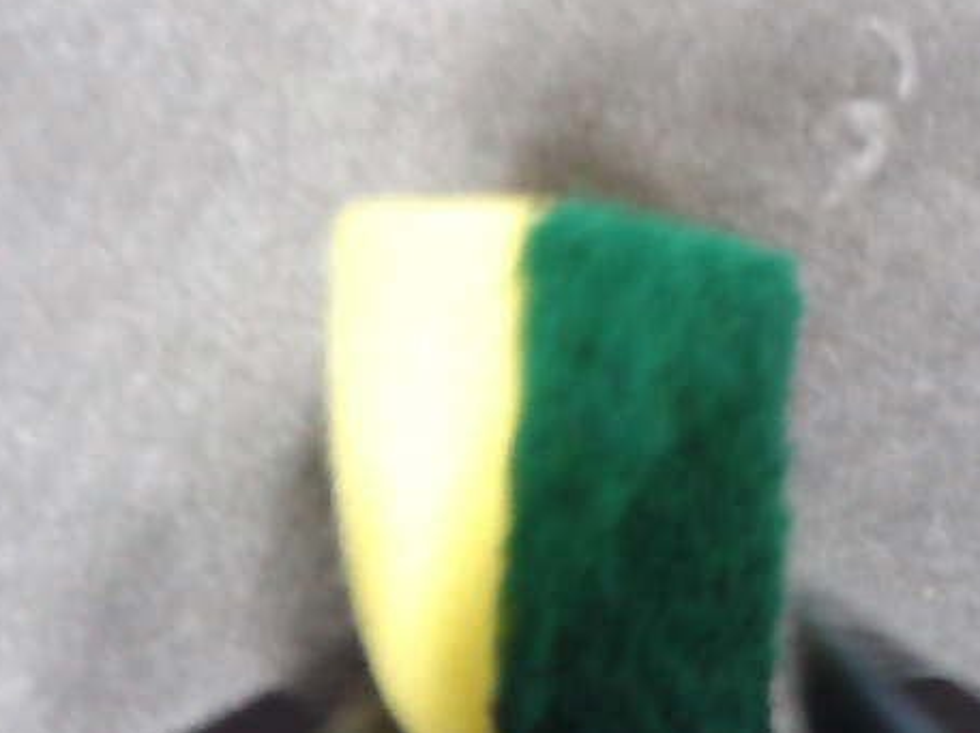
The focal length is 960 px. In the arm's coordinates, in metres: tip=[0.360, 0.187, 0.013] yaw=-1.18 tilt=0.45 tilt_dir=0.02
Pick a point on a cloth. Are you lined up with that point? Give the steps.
Cloth: pixel (558, 547)
Going straight down, the gripper lands at: (618, 603)
Gap right in the image ≈ -0.013 m
Gap up in the image ≈ 0.011 m
Image right, in the arm's axes = (cos(yaw), sin(yaw)) = (cos(-1.18), sin(-1.18)) = (0.381, -0.925)
Image up, in the arm's axes = (-sin(yaw), cos(yaw)) = (0.925, 0.381)
Move = gap right × image right + gap up × image up = -0.013 × (0.381, -0.925) + 0.011 × (0.925, 0.381) = (0.005, 0.016) m
New position = tip + move = (0.360, 0.187) + (0.005, 0.016) = (0.365, 0.203) m
Distance to move = √(0.005² + 0.016²) = 0.017 m
Lined up (within 0.02 m)? 0.017 < 0.02, so yes
